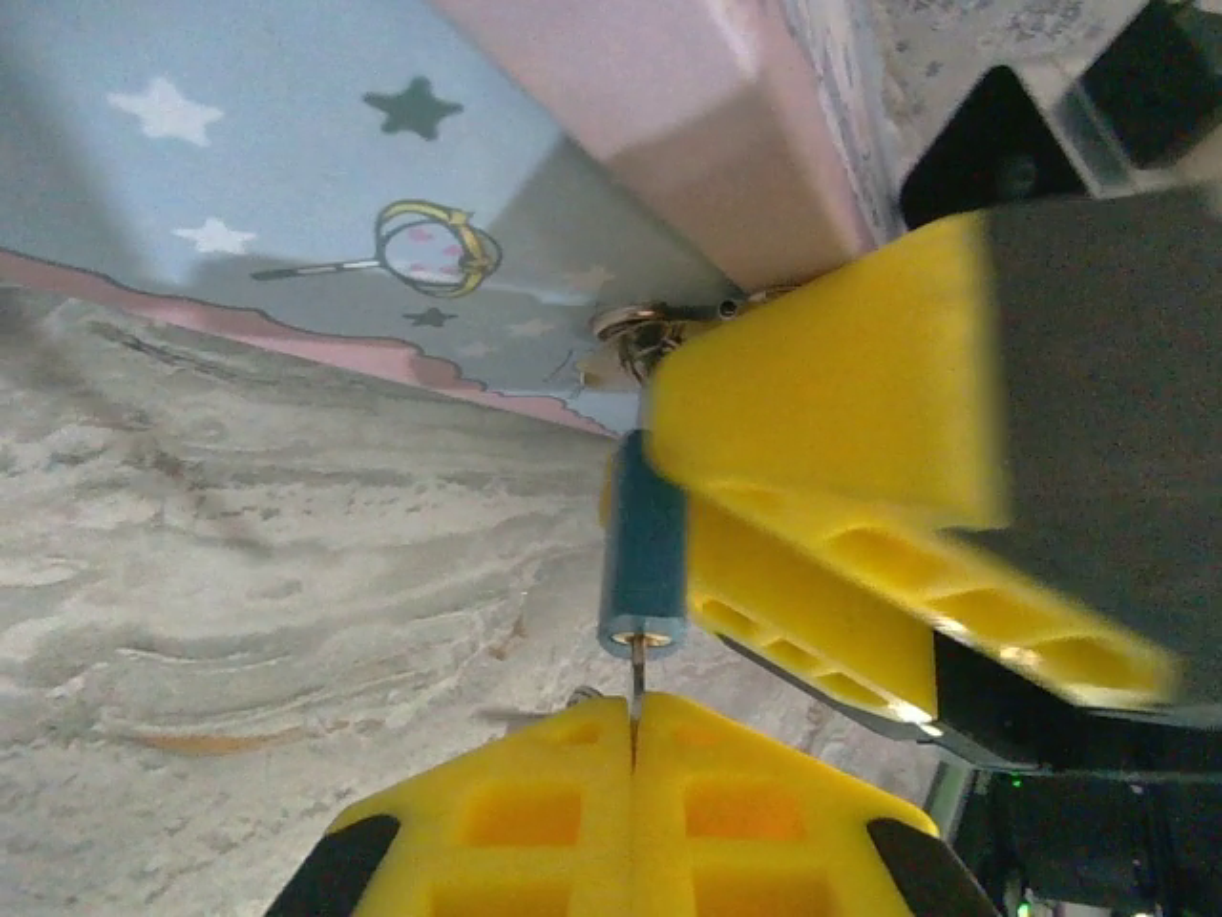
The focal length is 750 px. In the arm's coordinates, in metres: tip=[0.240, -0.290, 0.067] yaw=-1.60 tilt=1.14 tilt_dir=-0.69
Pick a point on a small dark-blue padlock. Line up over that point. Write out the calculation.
Small dark-blue padlock: at (642, 545)
Where the gripper would land: (368, 738)
Gap right in the picture ≈ -0.009 m, ignoring height (the point only appears right of the landing spot because of the viewpoint)
Gap up in the picture ≈ 0.023 m
Picture right, in the arm's axes = (cos(yaw), sin(yaw)) = (cos(-1.60), sin(-1.60)) = (-0.029, -1.000)
Picture up, in the arm's axes = (-sin(yaw), cos(yaw)) = (1.000, -0.029)
Move = gap right × picture right + gap up × picture up = -0.009 × (-0.029, -1.000) + 0.023 × (1.000, -0.029) = (0.023, 0.008) m
Target = tip + move = (0.240, -0.290) + (0.023, 0.008) = (0.263, -0.282) m
Length of the move = √(0.023² + 0.008²) = 0.024 m
Already lined up (within 0.02 m)? 0.024 ≥ 0.02, so no
